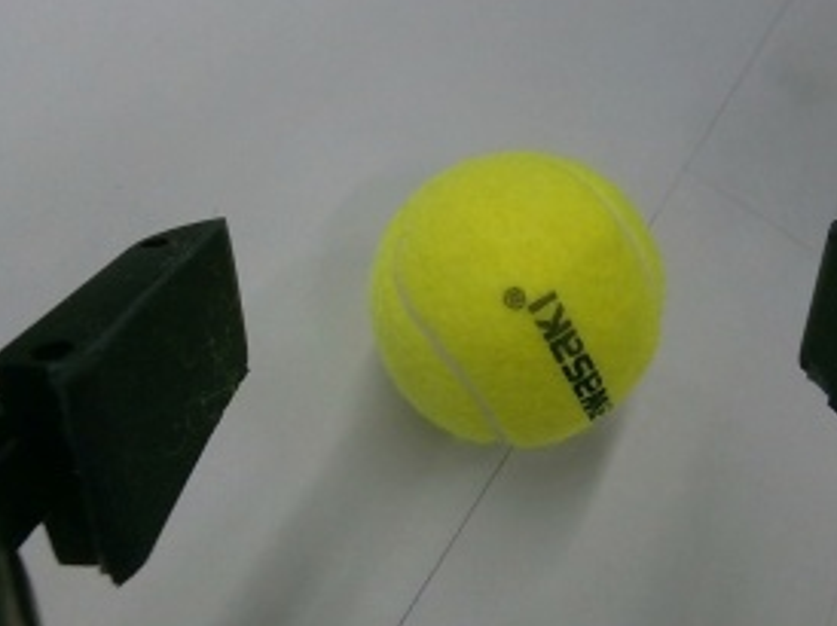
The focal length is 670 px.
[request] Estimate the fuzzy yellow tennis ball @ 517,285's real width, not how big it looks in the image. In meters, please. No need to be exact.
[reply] About 0.06 m, judging by the image.
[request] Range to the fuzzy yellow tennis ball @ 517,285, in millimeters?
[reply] 121 mm.
